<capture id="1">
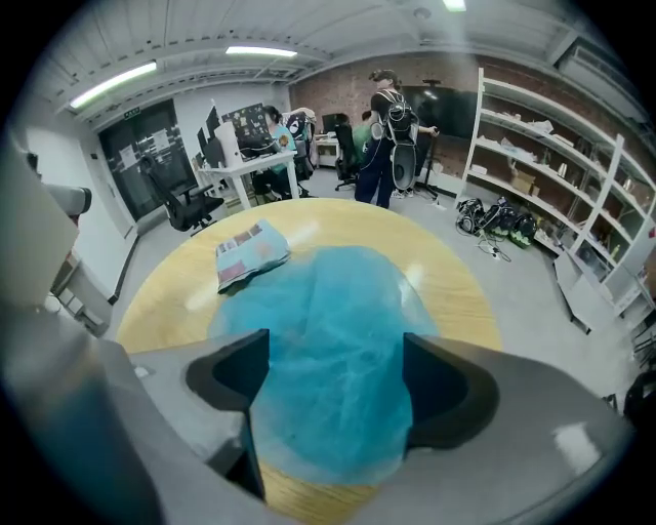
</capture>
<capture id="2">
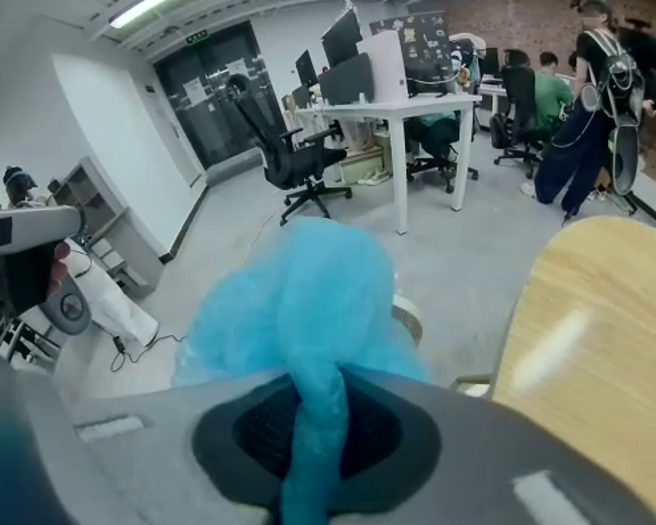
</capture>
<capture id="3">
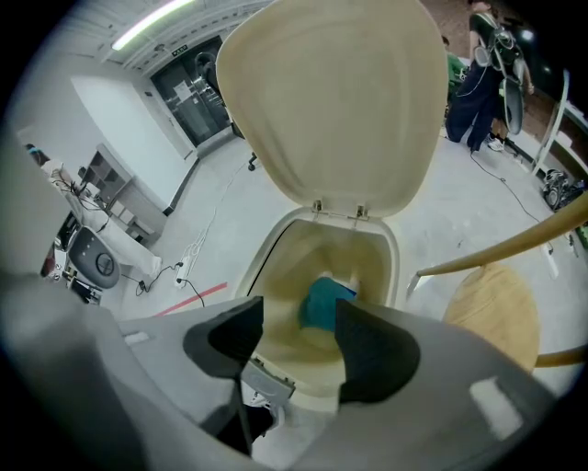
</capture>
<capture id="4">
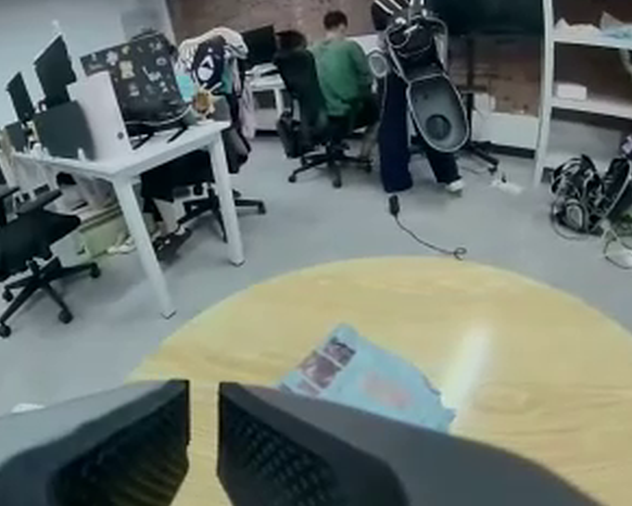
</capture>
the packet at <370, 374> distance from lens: 0.33 meters
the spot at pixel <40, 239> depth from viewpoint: 1.16 meters
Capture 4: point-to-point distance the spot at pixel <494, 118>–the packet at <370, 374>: 3.22 meters
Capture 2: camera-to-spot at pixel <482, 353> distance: 0.67 meters
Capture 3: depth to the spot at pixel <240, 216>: 0.96 meters
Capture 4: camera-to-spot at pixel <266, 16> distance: 3.25 meters
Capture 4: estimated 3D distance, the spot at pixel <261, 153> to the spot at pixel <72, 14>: 3.14 meters
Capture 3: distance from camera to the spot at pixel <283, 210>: 0.86 meters
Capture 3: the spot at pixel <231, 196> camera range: 1.17 meters
